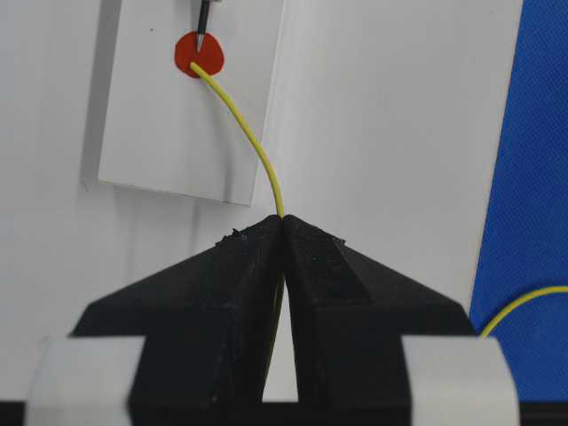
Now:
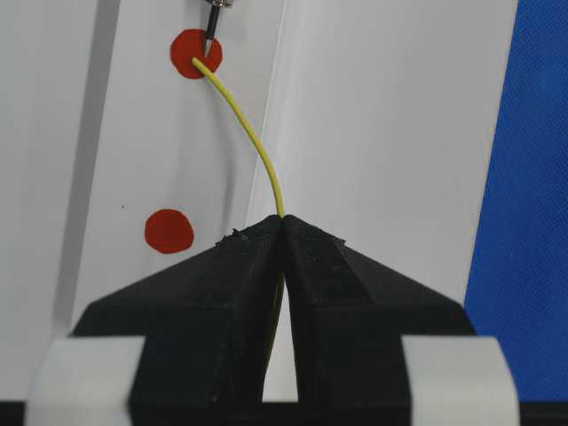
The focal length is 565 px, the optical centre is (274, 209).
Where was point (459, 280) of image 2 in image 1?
[491, 122]
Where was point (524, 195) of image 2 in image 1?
[557, 35]
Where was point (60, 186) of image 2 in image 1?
[88, 25]
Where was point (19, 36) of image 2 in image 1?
out of view
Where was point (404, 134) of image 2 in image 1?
out of view
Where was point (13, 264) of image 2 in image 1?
[42, 106]
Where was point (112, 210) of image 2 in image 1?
[141, 35]
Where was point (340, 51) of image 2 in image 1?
out of view
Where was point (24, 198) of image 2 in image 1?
[52, 38]
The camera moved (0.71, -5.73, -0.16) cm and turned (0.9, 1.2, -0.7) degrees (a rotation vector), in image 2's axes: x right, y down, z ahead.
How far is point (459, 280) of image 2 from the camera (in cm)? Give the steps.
Same point in image 1: (491, 122)
Lens distortion: small
Without the rotation = (491, 122) rotated by (-0.9, -1.2, 0.7) degrees = (478, 134)
Shift in y = 134 - 280 = -146 px
Pixels from centre = 134 - 209 = -75 px
Depth = (focal length · move down - pixels from centre · move ahead) / shift = (565 · (-5.73) - (-75) · (-0.16)) / (-146) = (-3237.45 - 12) / (-146) = -3249.45 / (-146) = 22.3 cm
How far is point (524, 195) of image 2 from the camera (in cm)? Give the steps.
Same point in image 1: (557, 35)
Lens distortion: small
Without the rotation = (557, 35) rotated by (-0.9, -1.2, 0.7) degrees = (543, 50)
Shift in y = 50 - 195 = -145 px
Pixels from centre = 50 - 209 = -159 px
Depth = (focal length · move down - pixels from centre · move ahead) / shift = (565 · (-5.73) - (-159) · (-0.16)) / (-145) = (-3237.45 - 25.44) / (-145) = -3262.89 / (-145) = 22.5 cm
